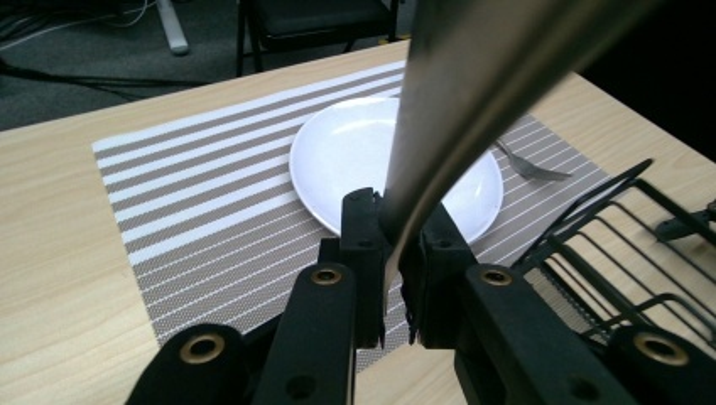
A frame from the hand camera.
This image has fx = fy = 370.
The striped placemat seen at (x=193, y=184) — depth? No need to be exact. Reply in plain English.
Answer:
About 328 millimeters from the camera.
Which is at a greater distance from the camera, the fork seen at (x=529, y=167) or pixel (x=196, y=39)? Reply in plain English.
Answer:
Pixel (x=196, y=39).
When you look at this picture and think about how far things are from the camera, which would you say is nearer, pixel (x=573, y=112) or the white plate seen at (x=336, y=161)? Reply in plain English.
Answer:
The white plate seen at (x=336, y=161) is closest.
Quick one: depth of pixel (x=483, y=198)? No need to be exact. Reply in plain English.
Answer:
Roughly 338 millimeters from the viewpoint.
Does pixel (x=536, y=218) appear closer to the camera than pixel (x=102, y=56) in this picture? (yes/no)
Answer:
Yes
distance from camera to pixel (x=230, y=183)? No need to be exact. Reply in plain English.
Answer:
About 333 millimeters.
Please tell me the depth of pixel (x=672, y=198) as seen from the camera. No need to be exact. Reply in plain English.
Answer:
It's about 382 millimeters away.
